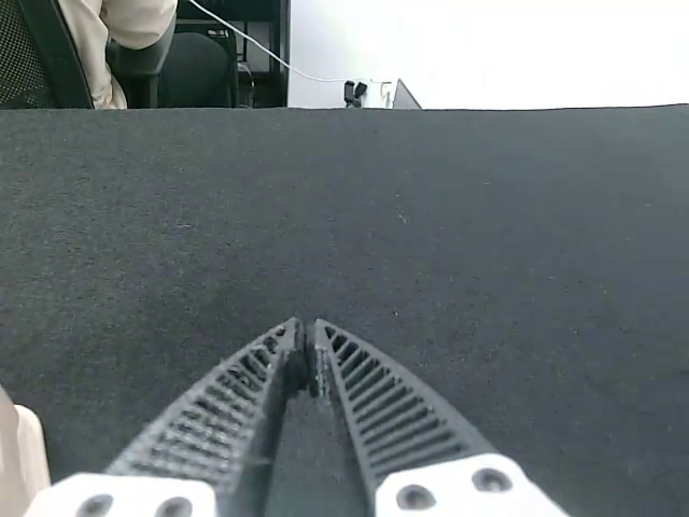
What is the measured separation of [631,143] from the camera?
1.320 ft

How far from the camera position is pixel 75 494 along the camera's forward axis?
2.91 inches

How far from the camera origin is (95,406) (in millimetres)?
205

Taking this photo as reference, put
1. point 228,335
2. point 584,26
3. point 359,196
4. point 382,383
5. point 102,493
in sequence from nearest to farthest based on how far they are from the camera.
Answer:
1. point 102,493
2. point 382,383
3. point 228,335
4. point 359,196
5. point 584,26

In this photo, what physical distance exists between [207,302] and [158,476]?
17.0 cm

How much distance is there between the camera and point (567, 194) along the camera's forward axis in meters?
0.346

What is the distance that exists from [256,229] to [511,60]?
3.494ft

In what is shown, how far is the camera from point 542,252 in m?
0.300

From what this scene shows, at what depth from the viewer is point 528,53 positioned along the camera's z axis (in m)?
1.117

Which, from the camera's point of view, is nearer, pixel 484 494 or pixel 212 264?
pixel 484 494

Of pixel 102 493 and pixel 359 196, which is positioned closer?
pixel 102 493

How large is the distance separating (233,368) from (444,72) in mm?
1330

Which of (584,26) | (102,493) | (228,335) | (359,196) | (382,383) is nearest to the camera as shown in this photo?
(102,493)

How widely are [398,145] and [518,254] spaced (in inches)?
5.02

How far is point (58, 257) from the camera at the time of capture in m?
0.261

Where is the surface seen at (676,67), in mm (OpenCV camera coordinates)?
(643, -350, 926)

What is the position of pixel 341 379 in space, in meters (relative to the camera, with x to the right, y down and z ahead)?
(0.001, 0.029, 0.108)

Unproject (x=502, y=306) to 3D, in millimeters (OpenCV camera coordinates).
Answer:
(89, 30, 266)

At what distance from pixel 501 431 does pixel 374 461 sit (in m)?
0.149

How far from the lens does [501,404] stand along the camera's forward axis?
0.733 ft

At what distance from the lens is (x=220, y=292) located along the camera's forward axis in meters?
0.252

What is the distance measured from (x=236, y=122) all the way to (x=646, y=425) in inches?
12.57

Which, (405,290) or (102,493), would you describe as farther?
(405,290)
